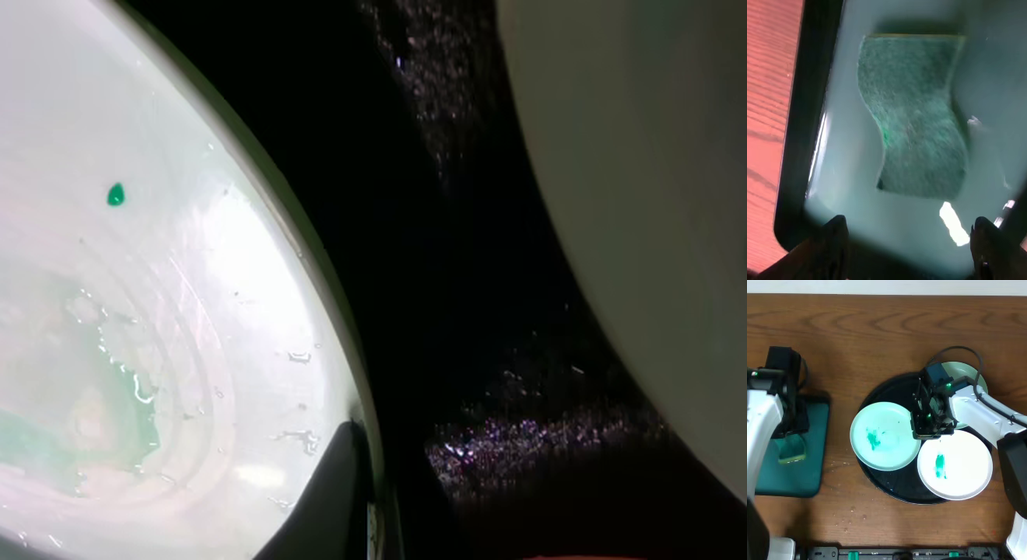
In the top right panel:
Operator: Report the horizontal and vertical correction that brings the gripper in line with the green sponge seen at x=916, y=116. Give it in mm.
Robot: Right: 5 mm, then up: 11 mm
Operator: Say the depth of the green sponge seen at x=916, y=116. Give it in mm.
Robot: 173 mm
